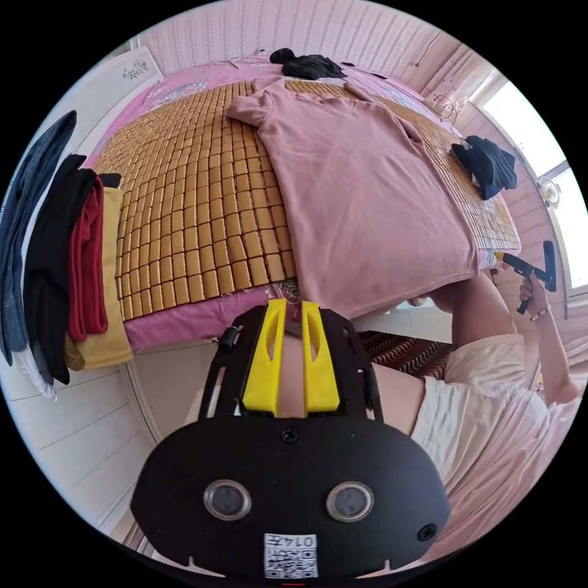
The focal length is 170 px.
More than 20 cm between the camera and the spot at (410,277)? (Y/N) Answer: Y
More than 10 cm between the camera and the spot at (401,271)? (Y/N) Answer: Y
More than 20 cm between the camera and the spot at (437,358)? (Y/N) Answer: Y
